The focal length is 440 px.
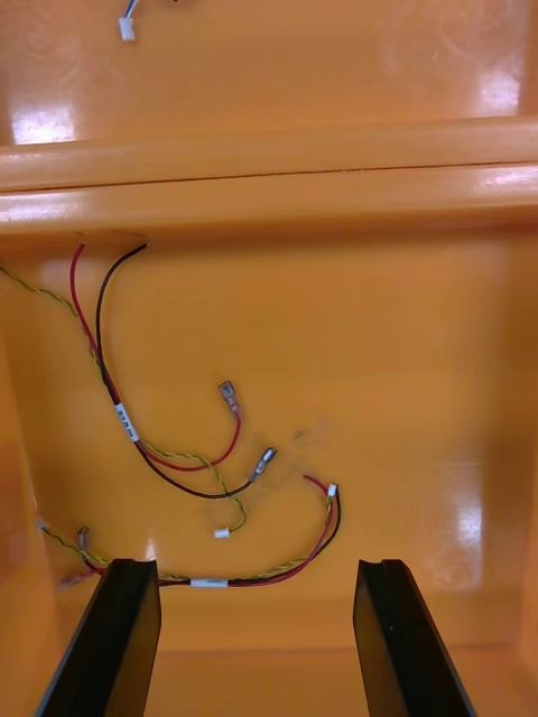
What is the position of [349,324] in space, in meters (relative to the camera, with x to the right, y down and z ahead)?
(0.048, -0.018, 0.235)

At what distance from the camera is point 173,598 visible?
0.918 ft

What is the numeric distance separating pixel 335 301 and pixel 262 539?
0.149 metres

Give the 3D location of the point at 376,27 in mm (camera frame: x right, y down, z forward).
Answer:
(54, -152, 201)

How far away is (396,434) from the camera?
25.0cm

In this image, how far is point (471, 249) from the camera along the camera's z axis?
0.738 feet

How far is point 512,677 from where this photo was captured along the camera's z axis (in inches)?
10.78

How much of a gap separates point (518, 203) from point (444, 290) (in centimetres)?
7.5

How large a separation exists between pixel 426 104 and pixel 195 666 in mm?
352

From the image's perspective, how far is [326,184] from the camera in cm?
15.8

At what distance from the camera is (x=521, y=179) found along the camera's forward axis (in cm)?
15.7

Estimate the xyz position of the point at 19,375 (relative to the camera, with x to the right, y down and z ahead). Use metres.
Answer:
(-0.134, 0.010, 0.245)

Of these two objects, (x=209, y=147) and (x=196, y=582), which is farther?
(x=196, y=582)

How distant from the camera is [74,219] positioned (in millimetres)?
162

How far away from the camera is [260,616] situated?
28.3cm

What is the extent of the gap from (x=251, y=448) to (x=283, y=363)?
2.09 inches

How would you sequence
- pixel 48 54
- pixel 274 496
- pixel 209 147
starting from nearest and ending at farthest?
pixel 209 147
pixel 48 54
pixel 274 496

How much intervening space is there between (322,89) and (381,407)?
16.4 cm

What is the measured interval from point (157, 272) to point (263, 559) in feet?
0.598

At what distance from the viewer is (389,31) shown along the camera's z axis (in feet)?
0.661

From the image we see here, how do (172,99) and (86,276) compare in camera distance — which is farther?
(86,276)

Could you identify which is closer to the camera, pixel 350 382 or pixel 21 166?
pixel 21 166

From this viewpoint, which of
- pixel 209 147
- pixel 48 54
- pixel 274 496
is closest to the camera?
pixel 209 147
